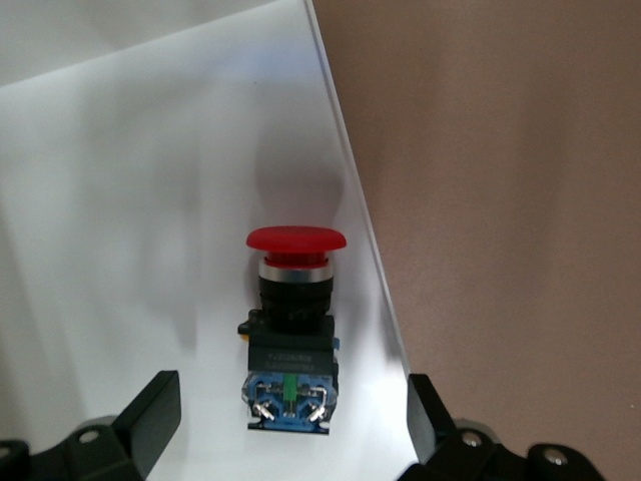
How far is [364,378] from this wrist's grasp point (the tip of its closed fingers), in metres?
0.031

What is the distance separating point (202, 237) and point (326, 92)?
0.277 feet

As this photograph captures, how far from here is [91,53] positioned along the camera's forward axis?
0.171 meters

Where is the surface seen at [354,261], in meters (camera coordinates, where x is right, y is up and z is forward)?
(0.013, -0.008, 0.169)

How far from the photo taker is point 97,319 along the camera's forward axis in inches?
7.19

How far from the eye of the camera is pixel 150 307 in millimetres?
181

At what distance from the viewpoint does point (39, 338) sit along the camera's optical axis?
0.184 metres

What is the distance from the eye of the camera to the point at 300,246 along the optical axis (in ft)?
0.471

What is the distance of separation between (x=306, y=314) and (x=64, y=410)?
137 mm

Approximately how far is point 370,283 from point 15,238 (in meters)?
0.166

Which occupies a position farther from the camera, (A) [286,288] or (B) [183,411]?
(B) [183,411]

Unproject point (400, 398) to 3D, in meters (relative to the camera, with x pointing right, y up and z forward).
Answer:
(0.035, -0.071, 0.175)

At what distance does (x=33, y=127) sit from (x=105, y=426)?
0.464 ft

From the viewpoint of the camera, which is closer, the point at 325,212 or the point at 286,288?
the point at 286,288

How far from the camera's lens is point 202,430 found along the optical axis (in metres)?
0.184

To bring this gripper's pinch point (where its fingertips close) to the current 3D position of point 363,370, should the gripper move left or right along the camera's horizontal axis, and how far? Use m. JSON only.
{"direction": "right", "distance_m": 0.029}

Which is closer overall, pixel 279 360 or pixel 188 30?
pixel 279 360

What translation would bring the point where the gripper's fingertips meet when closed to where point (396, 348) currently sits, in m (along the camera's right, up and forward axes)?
(0.043, 0.012, 0.009)

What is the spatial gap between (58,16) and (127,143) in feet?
0.204

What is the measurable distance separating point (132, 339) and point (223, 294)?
0.165ft

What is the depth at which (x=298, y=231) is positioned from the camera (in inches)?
6.00

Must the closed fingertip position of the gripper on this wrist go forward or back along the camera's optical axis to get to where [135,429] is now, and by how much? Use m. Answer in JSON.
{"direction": "back", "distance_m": 0.049}

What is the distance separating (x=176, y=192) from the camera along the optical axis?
0.575 feet

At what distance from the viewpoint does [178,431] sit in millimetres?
185

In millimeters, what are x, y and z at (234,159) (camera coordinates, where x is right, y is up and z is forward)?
(-39, 36, 172)
